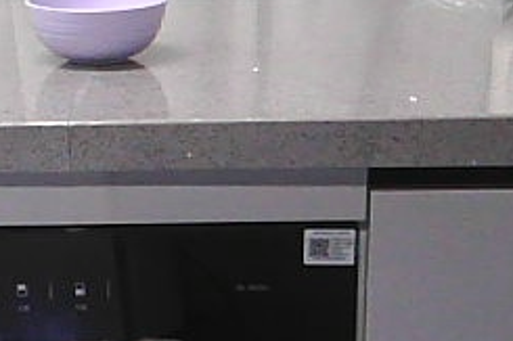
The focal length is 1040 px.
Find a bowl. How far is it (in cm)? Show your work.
Position in the image: (88, 24)
Edges: (34, 26), (160, 26)
Span in pixels = 160 − 34 = 126 px
True span ≈ 11.4 cm
Distance from the camera = focal length × true span / span in pixels = 1040 × 11.4 / 126 = 94.1 cm
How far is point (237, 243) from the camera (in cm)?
81.9
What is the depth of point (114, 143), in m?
0.779
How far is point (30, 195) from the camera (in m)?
0.812
